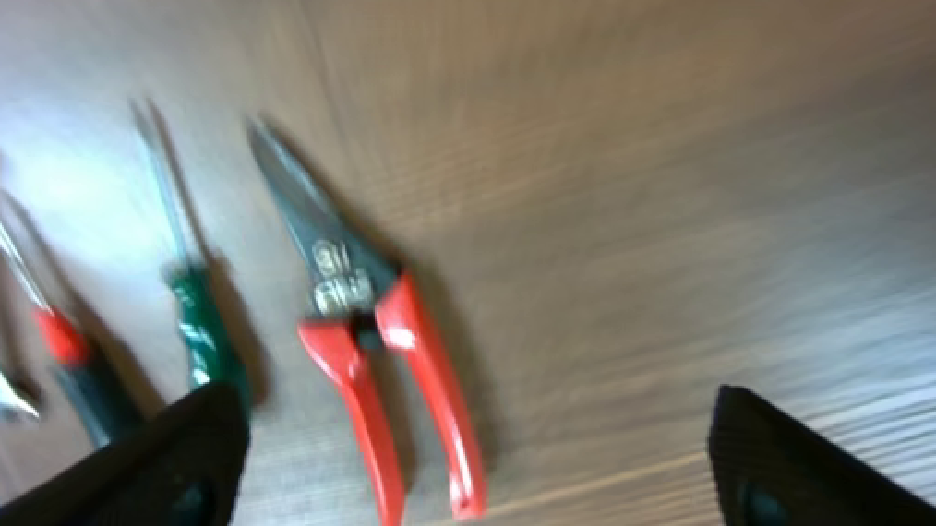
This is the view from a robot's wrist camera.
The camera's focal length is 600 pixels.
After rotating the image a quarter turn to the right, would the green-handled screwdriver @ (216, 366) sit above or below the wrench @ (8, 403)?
below
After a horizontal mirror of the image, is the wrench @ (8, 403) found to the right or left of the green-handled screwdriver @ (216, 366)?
right
